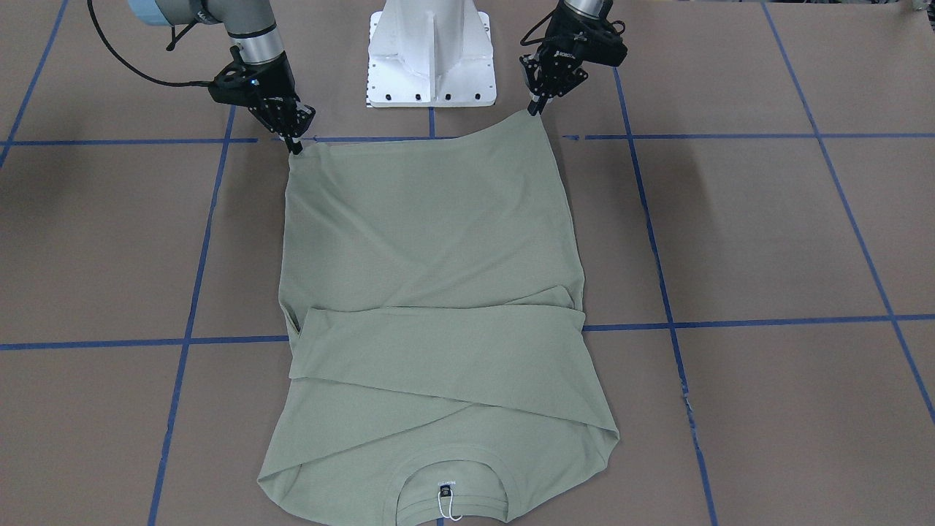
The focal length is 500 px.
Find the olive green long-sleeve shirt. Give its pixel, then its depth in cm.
(438, 372), 80.0 cm
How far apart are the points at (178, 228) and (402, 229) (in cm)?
39.4
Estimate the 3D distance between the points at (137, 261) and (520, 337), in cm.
66.7
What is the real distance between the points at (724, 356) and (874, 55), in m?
0.865
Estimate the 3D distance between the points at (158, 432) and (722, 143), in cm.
112.9
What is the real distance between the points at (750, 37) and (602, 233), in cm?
66.5
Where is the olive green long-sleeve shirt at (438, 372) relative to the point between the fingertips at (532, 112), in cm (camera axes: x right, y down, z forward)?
-16.0, 43.8, -8.7
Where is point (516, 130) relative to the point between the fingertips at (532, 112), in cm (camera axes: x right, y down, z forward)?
-2.6, 2.4, 2.7
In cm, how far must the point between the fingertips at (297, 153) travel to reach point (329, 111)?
12.5
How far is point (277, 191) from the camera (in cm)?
92.9
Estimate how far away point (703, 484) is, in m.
0.753
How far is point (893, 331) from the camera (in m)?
0.879
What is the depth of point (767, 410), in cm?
80.7
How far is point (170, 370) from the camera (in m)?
0.786
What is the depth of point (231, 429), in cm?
75.5
